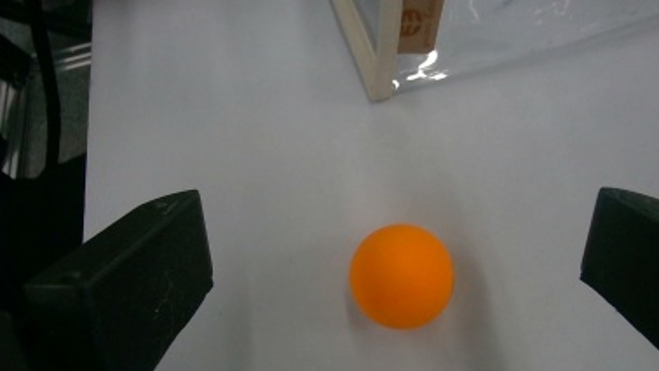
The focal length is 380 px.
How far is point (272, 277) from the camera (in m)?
0.17
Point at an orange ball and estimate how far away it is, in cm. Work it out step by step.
Position in the image: (403, 277)
Edges: (349, 276), (454, 276)
Apparent span = 454 − 349 = 105 px
True span ≈ 3.8 cm
Distance = focal length × true span ÷ apparent span = 380 × 3.8 ÷ 105 = 13.8 cm
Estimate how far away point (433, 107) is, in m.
0.19
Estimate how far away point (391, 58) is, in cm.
17.3
